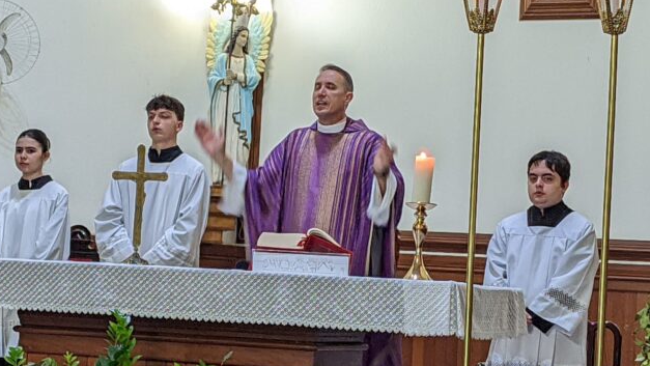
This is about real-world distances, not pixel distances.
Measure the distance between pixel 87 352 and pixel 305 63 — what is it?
501cm

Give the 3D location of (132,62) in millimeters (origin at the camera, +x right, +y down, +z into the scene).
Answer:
(-1322, -825, 9637)

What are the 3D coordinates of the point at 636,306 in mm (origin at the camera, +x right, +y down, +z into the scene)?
(2053, 817, 9386)

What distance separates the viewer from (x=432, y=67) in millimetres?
10044

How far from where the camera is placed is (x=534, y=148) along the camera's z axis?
9.77m

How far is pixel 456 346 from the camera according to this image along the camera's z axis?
975cm

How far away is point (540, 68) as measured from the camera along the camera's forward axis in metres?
9.86

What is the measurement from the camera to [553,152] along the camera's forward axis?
6759 millimetres

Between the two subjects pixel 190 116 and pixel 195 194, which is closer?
pixel 195 194

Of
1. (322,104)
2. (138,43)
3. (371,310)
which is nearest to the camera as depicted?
(371,310)

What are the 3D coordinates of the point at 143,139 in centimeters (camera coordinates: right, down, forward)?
(-125, -30, 971)

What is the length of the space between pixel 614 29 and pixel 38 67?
5.67 m

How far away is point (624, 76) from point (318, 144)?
144 inches

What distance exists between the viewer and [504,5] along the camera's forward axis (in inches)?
394

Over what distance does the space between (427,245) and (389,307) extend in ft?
16.0

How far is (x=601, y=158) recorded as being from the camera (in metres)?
9.68

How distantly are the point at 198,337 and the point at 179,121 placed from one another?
141cm

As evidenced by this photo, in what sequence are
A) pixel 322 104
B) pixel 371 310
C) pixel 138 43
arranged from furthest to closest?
1. pixel 138 43
2. pixel 322 104
3. pixel 371 310

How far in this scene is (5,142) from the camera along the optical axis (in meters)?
8.87

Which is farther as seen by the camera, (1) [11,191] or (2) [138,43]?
(2) [138,43]

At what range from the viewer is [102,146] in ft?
31.0

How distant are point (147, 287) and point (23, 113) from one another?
4.01 m
